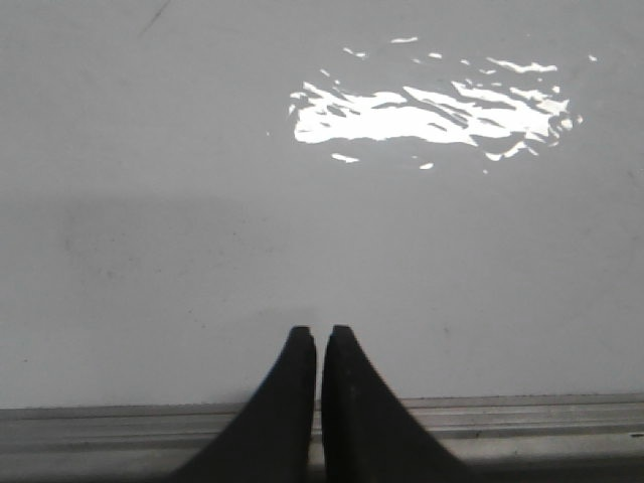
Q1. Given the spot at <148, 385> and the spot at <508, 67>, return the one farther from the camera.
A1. the spot at <508, 67>

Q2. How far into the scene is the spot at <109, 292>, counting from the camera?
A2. 166 mm

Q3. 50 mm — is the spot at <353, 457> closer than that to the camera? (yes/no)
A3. no

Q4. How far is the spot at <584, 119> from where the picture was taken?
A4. 185 mm

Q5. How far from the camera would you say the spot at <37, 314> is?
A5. 164 mm

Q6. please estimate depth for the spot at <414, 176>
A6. 177 mm

